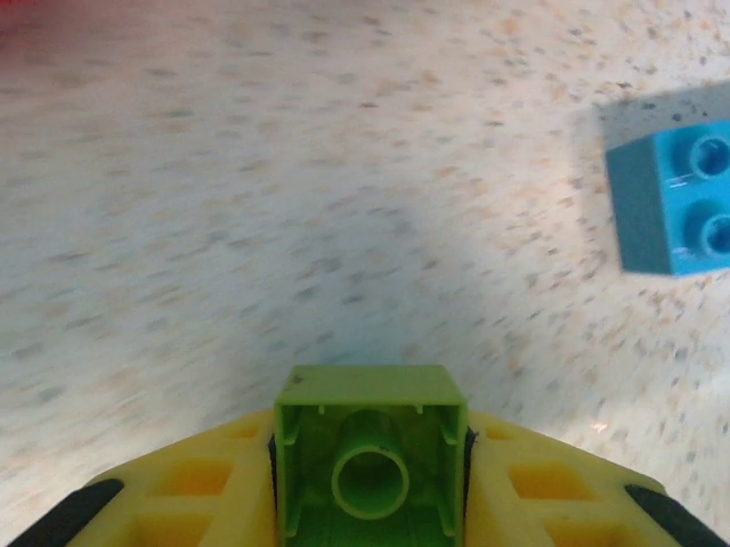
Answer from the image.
Which has the lower depth value, the surface at (x=207, y=245) or the surface at (x=154, y=487)? -> The surface at (x=154, y=487) is in front.
Give me the range from the camera to the surface at (x=507, y=391). -> It's about 11.4 cm away.
For this image, determine the depth of the surface at (x=708, y=132). -> Maybe 9.1 cm.
Report the depth value at the surface at (x=642, y=42). -> It's roughly 11.0 cm from the lens.
